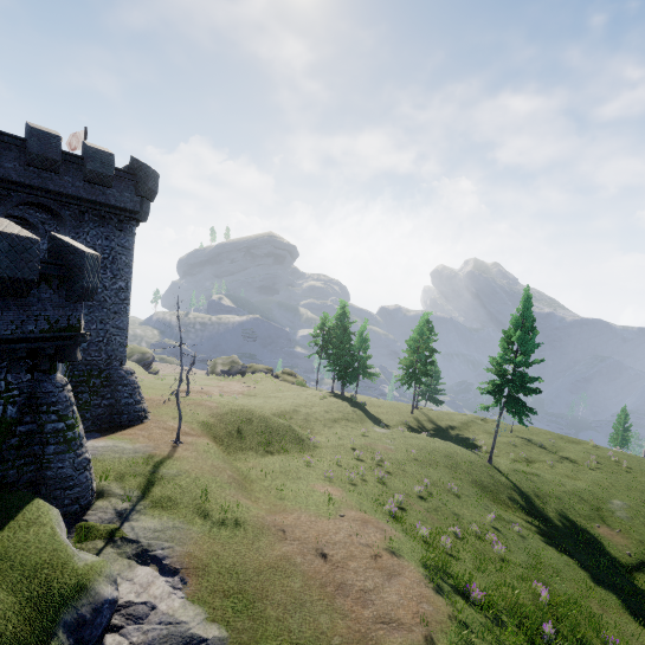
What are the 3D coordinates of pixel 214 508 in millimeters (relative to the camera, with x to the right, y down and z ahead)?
(-4532, 7866, 15454)

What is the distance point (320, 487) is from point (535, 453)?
30.6 m

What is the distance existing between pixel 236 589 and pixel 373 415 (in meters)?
32.5

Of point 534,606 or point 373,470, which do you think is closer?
point 534,606

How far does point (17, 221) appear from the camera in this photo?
34.3 meters

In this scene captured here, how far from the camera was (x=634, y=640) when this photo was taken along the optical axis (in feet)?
53.6

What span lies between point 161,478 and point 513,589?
16.2 metres

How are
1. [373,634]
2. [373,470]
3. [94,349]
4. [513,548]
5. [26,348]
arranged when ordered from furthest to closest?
1. [373,470]
2. [94,349]
3. [513,548]
4. [26,348]
5. [373,634]

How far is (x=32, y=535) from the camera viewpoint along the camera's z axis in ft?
34.5

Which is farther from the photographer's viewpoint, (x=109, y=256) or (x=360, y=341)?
(x=360, y=341)

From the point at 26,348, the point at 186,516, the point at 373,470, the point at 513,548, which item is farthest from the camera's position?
the point at 373,470

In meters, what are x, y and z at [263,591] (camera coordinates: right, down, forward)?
(-1.93, 8.76, 11.83)

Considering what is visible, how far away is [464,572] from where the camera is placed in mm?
16194

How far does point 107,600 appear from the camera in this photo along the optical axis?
982 cm

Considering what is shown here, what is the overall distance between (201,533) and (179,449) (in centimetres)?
705

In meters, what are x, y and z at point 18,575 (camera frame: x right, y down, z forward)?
(-7.92, 6.63, 9.40)

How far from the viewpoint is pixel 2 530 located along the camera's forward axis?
34.3 ft

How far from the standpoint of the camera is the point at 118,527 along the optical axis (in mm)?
13360

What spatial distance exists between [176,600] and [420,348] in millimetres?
43318

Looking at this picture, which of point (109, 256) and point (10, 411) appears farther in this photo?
point (109, 256)

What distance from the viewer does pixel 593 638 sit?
14624 millimetres

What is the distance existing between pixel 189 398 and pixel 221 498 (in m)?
15.2

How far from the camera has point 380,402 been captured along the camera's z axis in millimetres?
54259
